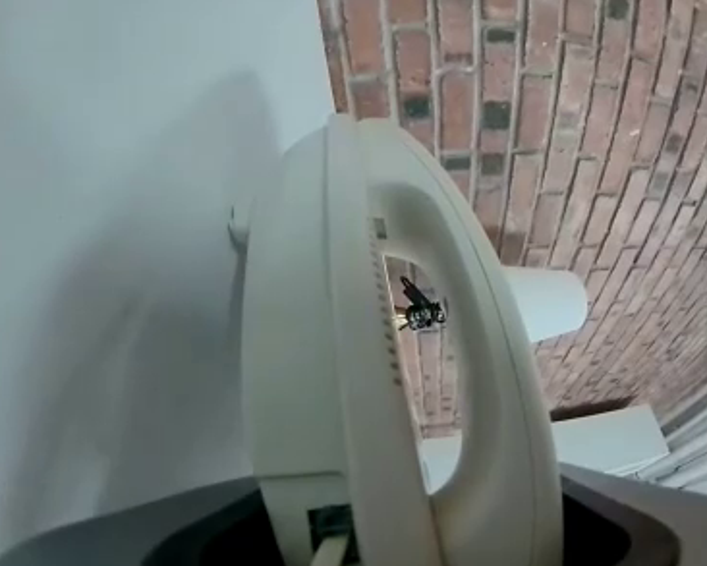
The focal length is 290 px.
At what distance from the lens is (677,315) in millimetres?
556

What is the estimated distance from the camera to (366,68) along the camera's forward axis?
0.352 metres

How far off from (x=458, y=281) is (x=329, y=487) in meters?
0.068

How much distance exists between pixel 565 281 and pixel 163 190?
1.661 feet

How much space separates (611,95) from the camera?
30.0cm

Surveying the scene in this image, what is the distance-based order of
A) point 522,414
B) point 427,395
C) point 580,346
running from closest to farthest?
point 522,414 < point 580,346 < point 427,395

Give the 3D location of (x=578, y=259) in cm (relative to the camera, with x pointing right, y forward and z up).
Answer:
(46.2, 49.9, 6.3)

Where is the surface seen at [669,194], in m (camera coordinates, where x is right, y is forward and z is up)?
(0.590, 0.361, 0.204)

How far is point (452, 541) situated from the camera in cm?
5.5

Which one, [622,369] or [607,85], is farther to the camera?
[622,369]

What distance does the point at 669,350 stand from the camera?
66.7 centimetres

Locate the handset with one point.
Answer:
(410, 458)

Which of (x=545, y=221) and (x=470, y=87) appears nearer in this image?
(x=470, y=87)

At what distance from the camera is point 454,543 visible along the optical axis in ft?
0.178

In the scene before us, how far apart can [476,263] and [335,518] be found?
0.266ft

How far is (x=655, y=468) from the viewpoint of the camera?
108.9cm

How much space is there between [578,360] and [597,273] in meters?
0.391

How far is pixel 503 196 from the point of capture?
1.456 feet
